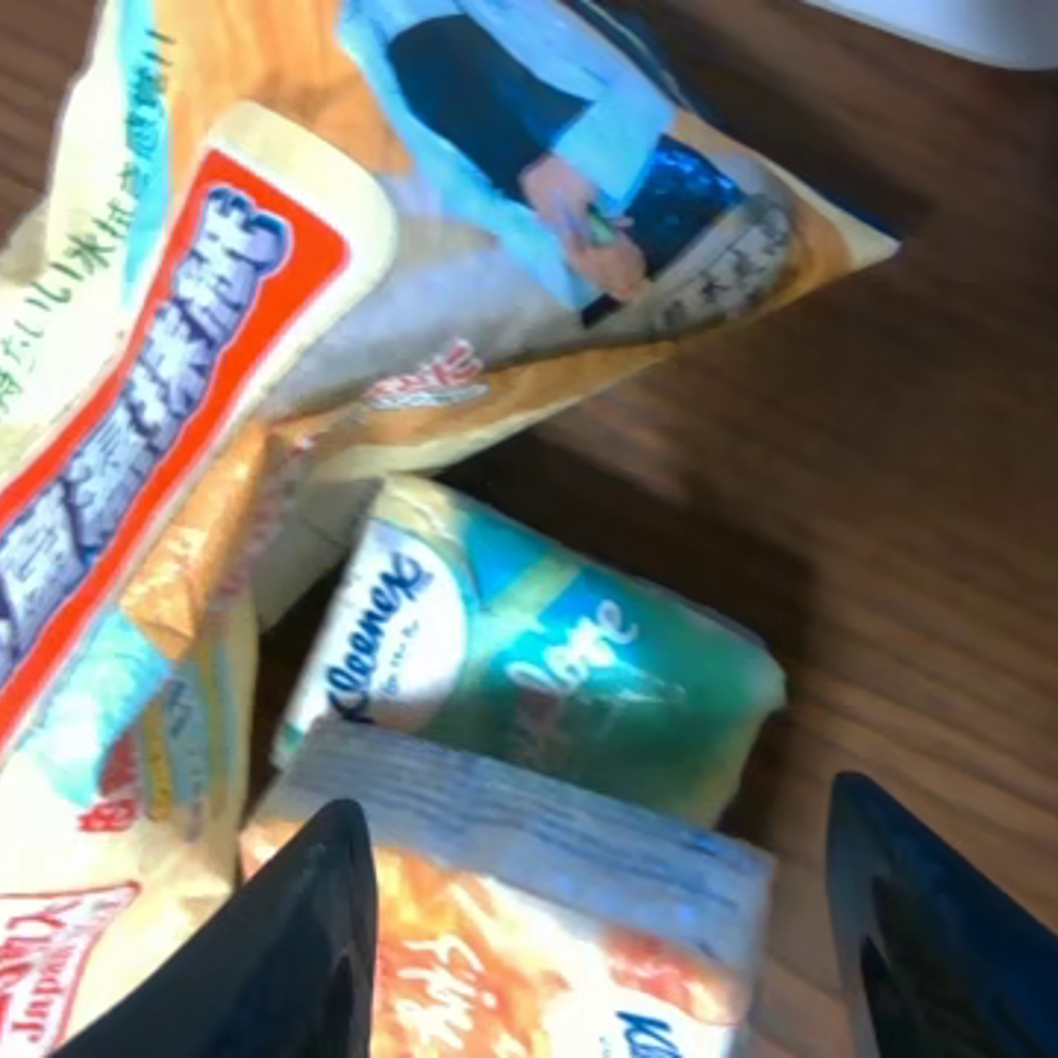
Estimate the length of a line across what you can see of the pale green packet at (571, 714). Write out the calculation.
Physical span ~ 7.3 cm
Edges: (330, 613), (737, 784)
Span in pixels = sqrt((737 - 330)**2 + (784 - 613)**2) = 441 px
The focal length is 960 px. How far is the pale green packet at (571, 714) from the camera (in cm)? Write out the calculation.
Depth = focal length * physical span / span in pixels = 960 * 7.3 / 441 = 15.9 cm
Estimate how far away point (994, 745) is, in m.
0.18
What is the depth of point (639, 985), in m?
0.13
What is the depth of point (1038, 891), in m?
0.18
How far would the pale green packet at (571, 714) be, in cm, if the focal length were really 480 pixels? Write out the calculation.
Depth = focal length * physical span / span in pixels = 480 * 7.3 / 441 = 7.9 cm
